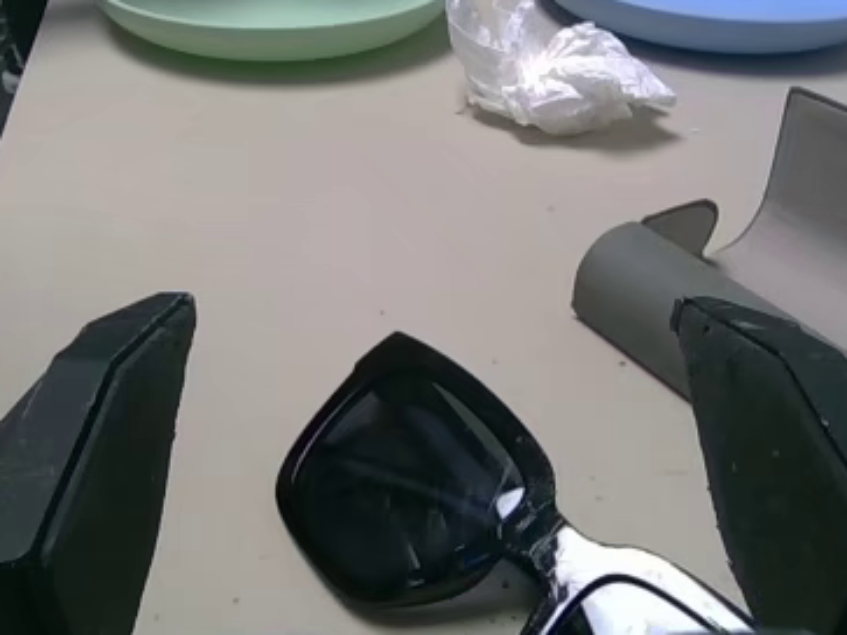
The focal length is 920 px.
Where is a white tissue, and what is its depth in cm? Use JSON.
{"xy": [572, 82], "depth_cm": 34.4}
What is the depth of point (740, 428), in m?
0.10
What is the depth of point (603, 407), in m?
0.23
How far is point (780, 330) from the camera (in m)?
0.10
